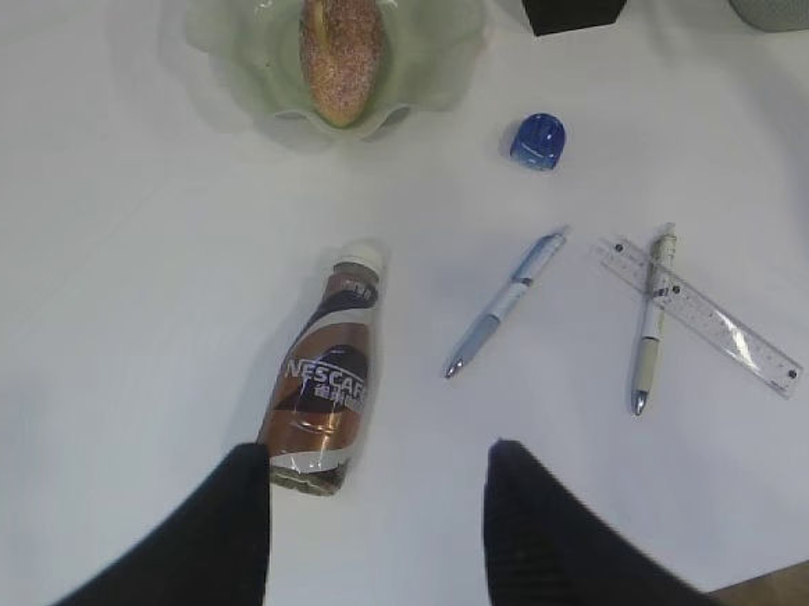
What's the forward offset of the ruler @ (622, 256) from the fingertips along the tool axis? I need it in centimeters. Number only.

38.4

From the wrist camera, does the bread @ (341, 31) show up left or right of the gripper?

left

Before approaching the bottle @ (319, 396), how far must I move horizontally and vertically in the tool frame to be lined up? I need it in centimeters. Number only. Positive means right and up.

(-3.2, -11.9)

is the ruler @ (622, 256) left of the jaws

no

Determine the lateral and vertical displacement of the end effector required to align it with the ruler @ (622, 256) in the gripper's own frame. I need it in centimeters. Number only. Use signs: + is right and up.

(18.3, -7.0)

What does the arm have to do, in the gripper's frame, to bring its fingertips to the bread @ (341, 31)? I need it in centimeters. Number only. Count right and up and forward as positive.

(-2.2, 8.3, 41.8)

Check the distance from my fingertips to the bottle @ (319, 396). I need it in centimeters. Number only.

28.5

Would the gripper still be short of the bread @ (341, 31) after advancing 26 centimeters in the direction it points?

yes

